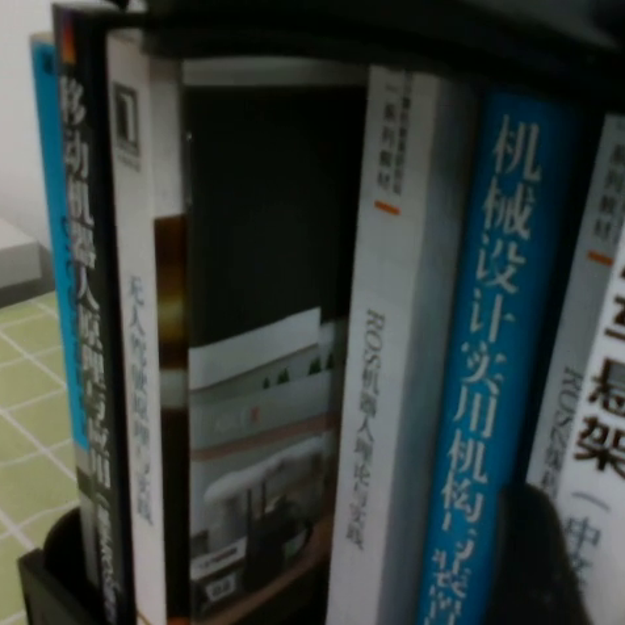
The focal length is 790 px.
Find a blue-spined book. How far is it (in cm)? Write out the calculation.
Pixel: (499, 364)
Edges: (449, 355), (532, 368)
Size in the image = √((532 - 449)² + (368 - 355)²) = 84 px
Actual size ≈ 1.8 cm
Depth = focal length × actual size / size in the image = 790 × 1.8 / 84 = 16.9 cm
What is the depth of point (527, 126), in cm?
13.6
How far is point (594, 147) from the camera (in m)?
0.134
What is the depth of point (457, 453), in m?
0.173
